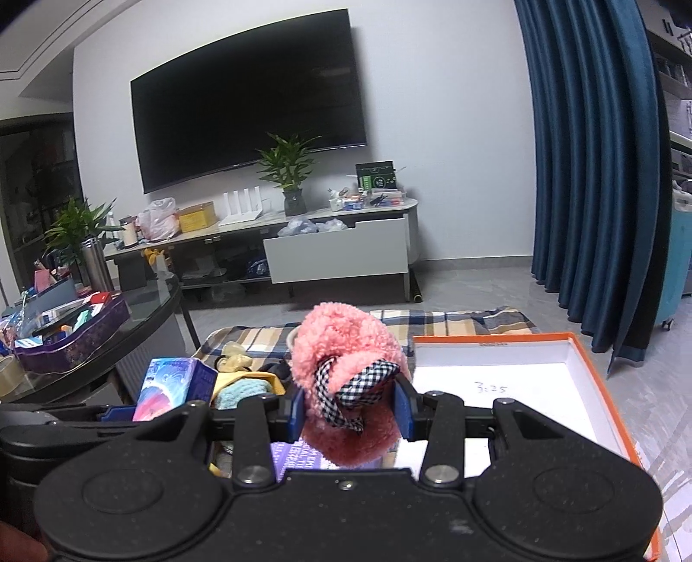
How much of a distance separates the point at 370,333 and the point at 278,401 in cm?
4.6

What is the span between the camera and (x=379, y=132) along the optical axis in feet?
4.827

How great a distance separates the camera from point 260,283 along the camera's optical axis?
184.2 centimetres

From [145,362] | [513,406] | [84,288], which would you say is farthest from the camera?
[84,288]

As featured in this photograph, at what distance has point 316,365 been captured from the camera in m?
0.118

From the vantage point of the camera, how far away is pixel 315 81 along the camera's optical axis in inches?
52.22

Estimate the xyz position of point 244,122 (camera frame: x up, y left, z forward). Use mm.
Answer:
(963, 553, 1441)

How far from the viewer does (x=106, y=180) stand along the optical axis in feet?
5.522

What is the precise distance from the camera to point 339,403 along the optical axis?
11.4 cm

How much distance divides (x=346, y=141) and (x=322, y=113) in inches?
7.59

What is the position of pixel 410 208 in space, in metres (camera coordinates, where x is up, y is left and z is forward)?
(0.408, -0.263, 1.314)

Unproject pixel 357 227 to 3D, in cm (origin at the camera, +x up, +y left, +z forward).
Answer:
(30.4, -3.5, 124.7)

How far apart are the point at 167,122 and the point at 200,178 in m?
0.428

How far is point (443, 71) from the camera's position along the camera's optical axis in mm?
1266

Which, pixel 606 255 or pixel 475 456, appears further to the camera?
pixel 606 255

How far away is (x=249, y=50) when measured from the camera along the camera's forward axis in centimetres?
124.9

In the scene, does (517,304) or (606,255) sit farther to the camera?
(517,304)

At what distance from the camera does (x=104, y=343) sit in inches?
19.43

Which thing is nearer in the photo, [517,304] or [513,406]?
[513,406]

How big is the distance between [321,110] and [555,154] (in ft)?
3.718

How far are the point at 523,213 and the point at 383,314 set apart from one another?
142.3 cm

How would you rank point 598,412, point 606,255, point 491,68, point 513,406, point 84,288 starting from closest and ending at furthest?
1. point 513,406
2. point 598,412
3. point 84,288
4. point 606,255
5. point 491,68

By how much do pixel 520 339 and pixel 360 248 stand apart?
3.162 ft
